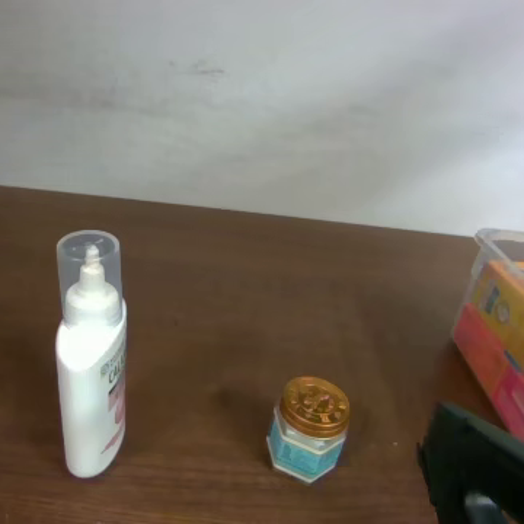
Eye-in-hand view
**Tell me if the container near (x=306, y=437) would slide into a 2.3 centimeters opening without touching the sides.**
nope

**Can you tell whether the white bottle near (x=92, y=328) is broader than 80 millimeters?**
nope

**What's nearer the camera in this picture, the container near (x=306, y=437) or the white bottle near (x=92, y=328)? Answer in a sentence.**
The nearer to the camera, of the container near (x=306, y=437) and the white bottle near (x=92, y=328), is the white bottle.

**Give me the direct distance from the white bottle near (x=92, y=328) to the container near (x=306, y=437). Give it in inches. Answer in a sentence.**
The vector from the white bottle near (x=92, y=328) to the container near (x=306, y=437) has a length of 5.3 inches.

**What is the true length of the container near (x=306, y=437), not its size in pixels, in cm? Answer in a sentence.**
Along its longest axis, the container near (x=306, y=437) measures 5.9 centimeters.

